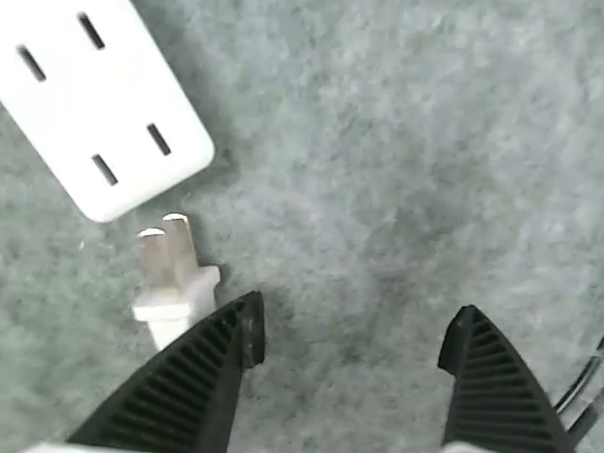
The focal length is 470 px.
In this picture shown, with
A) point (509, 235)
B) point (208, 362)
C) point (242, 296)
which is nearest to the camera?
point (208, 362)

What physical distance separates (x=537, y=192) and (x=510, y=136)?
0.02 m

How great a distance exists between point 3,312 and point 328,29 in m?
0.11

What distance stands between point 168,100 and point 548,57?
0.345 feet

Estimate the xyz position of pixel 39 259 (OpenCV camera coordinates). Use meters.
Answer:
(-0.063, 0.008, 0.114)

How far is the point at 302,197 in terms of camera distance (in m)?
0.12

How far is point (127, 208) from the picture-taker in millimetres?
97

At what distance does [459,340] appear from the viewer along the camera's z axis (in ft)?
0.35

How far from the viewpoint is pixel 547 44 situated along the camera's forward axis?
5.13 inches

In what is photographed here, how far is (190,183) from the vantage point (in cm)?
11.7

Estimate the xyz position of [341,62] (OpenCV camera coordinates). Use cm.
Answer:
(1.0, -4.1, 11.8)

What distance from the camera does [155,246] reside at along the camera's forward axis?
0.353 ft

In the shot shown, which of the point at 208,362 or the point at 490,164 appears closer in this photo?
the point at 208,362

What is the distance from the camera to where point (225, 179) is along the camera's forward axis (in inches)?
4.69

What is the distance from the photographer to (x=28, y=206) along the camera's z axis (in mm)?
110

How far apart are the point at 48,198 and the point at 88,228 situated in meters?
0.01

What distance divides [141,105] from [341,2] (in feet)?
0.18

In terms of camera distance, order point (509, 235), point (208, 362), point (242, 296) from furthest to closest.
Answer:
1. point (509, 235)
2. point (242, 296)
3. point (208, 362)

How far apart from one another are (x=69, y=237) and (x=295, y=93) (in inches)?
2.58

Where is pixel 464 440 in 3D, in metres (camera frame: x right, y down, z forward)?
(0.028, 0.037, 0.079)

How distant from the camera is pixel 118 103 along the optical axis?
9.1 centimetres

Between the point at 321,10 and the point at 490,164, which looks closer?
the point at 321,10

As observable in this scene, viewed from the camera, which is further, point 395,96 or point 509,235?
point 509,235
